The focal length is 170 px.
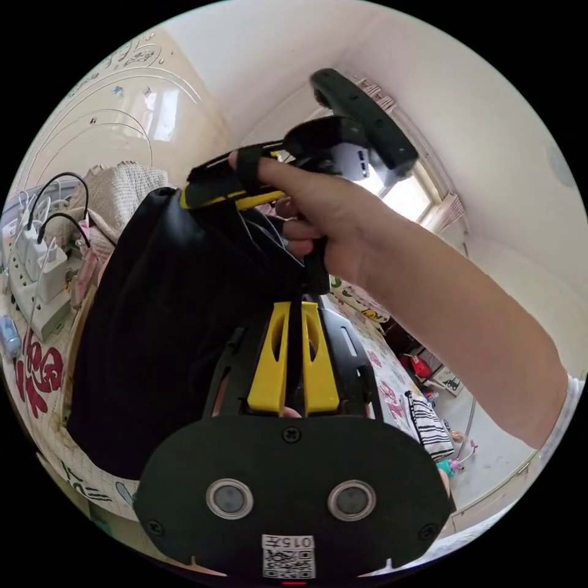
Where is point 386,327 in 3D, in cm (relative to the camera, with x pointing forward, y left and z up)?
(194.5, -112.1, -35.6)

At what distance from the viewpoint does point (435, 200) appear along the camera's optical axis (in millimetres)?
1882

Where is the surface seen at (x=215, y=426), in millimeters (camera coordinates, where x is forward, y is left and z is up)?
(45, 28, -44)

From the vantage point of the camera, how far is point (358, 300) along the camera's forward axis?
1.561 m

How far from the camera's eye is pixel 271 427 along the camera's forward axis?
0.155 feet

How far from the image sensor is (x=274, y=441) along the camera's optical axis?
0.043 m

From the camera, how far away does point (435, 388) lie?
1.577 m

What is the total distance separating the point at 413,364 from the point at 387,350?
87.5 cm

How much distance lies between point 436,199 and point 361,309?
7.444ft

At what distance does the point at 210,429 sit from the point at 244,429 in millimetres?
12

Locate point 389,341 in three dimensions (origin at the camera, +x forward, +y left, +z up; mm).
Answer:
(1970, -1193, -538)

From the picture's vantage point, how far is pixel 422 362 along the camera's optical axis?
70.22 inches

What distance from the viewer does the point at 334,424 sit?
4.8 cm

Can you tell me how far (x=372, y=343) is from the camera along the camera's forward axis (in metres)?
1.209

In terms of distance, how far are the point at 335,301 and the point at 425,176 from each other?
2.386 m

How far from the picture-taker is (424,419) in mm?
581
